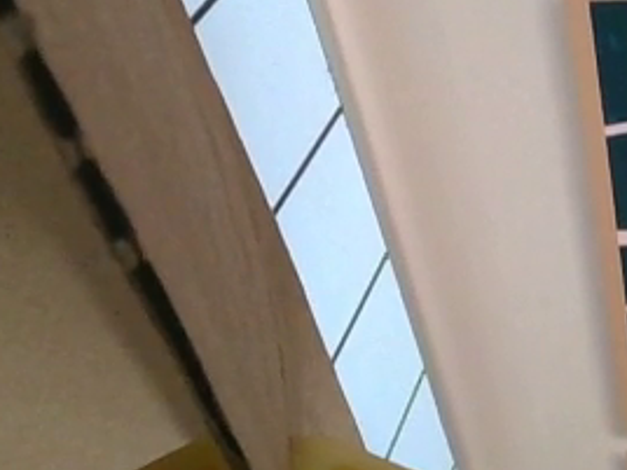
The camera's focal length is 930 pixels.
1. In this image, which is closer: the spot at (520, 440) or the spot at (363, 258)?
The spot at (363, 258).
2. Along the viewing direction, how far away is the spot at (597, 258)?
51.2 centimeters.
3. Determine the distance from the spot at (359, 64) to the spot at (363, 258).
10.0 centimeters.
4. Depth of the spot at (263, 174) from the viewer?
39.2 centimeters.
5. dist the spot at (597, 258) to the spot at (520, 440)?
20.2 centimeters.
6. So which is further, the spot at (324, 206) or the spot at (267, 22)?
The spot at (324, 206).
